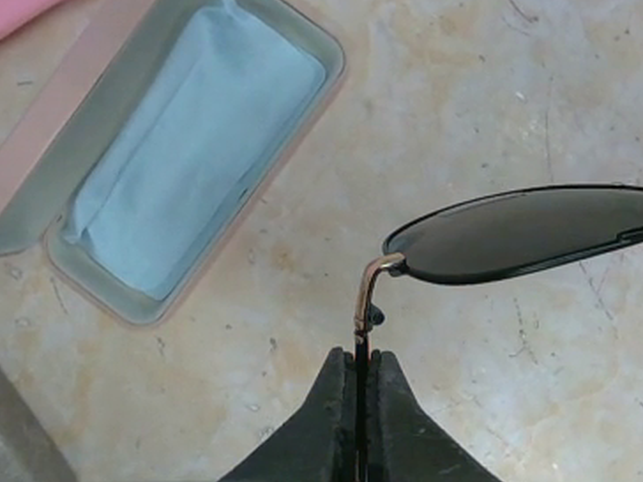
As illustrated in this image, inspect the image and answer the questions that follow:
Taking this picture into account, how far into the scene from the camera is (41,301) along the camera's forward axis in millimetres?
339

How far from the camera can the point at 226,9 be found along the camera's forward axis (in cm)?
31.1

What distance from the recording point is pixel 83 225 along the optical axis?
31.9cm

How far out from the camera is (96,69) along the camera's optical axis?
0.840 ft

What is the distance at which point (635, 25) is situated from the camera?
32.0 cm

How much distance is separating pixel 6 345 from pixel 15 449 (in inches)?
2.23

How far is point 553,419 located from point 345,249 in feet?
0.413

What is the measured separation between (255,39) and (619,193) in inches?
8.69

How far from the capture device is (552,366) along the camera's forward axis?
314 mm

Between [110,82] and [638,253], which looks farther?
[638,253]

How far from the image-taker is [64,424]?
33.4 cm

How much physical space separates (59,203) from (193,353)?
9.1cm

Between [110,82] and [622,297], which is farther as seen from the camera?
[622,297]

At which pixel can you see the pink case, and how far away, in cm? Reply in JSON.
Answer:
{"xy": [89, 69], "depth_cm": 25.6}

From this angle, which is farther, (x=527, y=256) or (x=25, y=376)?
(x=25, y=376)

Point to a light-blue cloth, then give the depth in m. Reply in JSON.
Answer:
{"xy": [195, 140], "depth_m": 0.328}

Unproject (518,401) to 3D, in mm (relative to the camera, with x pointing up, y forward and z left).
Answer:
(-75, 314, -92)

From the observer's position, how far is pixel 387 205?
0.326 meters

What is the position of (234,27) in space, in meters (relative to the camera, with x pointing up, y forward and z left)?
(0.095, 0.315, 0.038)
